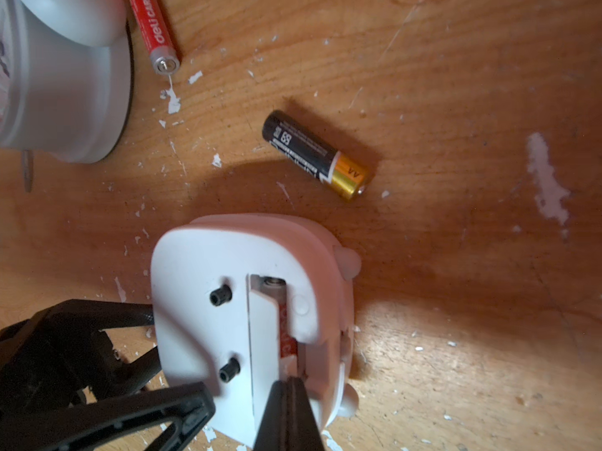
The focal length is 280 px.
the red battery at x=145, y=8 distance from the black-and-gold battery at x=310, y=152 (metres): 0.12
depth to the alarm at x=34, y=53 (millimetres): 134
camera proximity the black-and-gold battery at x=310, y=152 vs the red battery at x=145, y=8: black-and-gold battery
